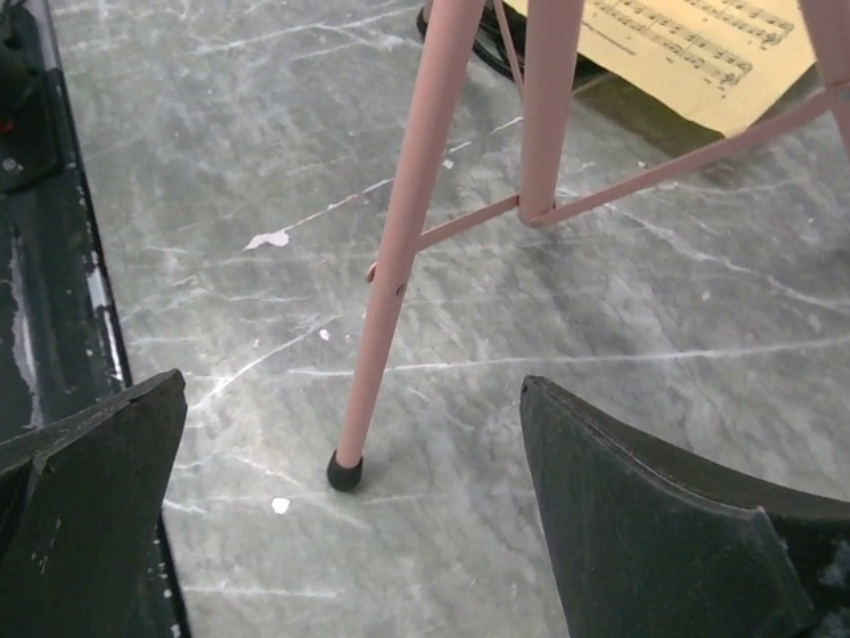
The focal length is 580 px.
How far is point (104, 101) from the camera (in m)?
0.482
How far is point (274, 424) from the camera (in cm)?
35.6
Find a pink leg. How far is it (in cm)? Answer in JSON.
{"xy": [545, 63], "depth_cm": 21.6}
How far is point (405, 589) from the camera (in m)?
0.310
